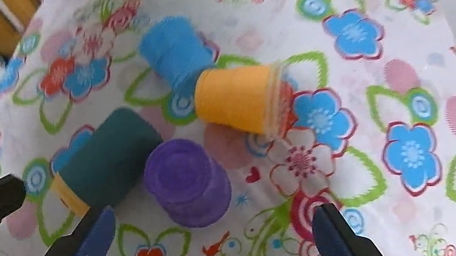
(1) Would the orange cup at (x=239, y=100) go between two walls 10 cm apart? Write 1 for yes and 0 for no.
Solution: 1
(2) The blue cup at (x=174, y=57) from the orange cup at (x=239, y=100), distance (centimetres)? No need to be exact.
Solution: 9
